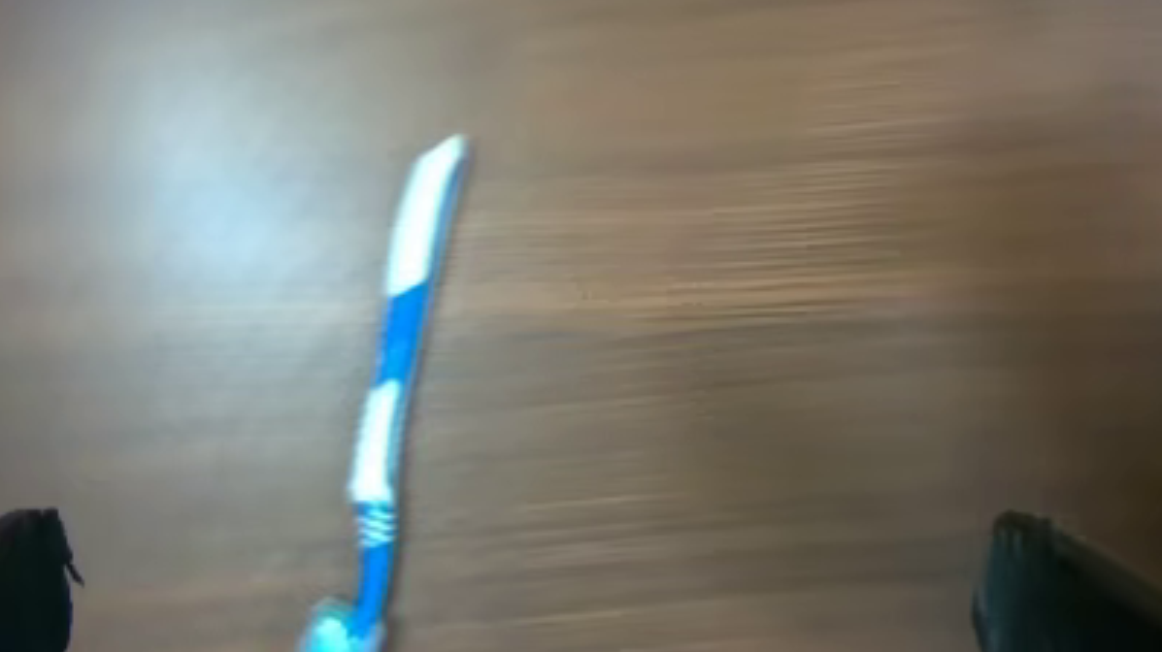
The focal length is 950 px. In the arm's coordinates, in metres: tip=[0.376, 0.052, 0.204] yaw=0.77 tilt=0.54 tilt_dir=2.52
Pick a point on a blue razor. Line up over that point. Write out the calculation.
Blue razor: pixel (342, 641)
Going straight down, the gripper lands at: (596, 378)
Offset right in the image ≈ -0.081 m
Offset up in the image ≈ -0.085 m
Image right, in the arm's axes = (cos(yaw), sin(yaw)) = (cos(0.77), sin(0.77)) = (0.718, 0.696)
Image up, in the arm's axes = (-sin(yaw), cos(yaw)) = (-0.696, 0.718)
Move = offset right * image right + offset up * image up = -0.081 * (0.718, 0.696) + (-0.085) * (-0.696, 0.718) = (0.001, -0.117) m
Target = tip + move = (0.376, 0.052) + (0.001, -0.117) = (0.377, -0.065) m
Length of the move = sqrt(0.001^2 + (-0.117)^2) = 0.117 m
Already lined up (within 0.02 m)? 0.117 >= 0.02, so no
